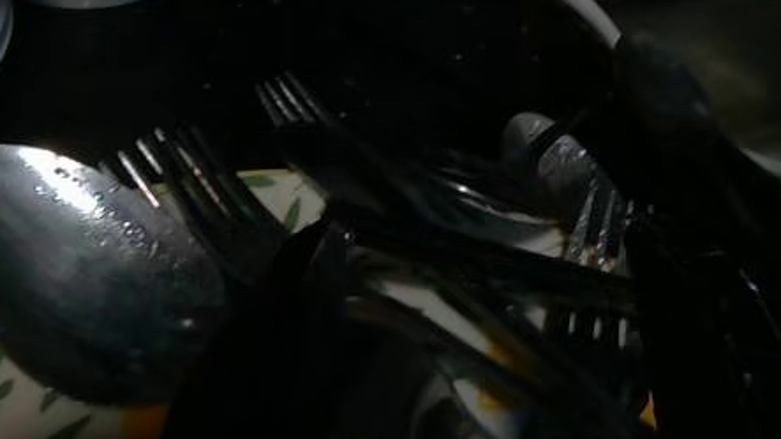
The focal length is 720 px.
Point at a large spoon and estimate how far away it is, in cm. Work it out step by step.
Position in the image: (78, 265)
Edge pixels: (15, 362), (119, 183)
Apparent size = sqrt((119 - 15)^2 + (362 - 183)^2) = 207 px
Actual size ≈ 3.8 cm
Depth = focal length * actual size / apparent size = 720 * 3.8 / 207 = 13.2 cm
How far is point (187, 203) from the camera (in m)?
0.174
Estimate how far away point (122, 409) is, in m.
0.132
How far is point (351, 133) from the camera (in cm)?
22.5
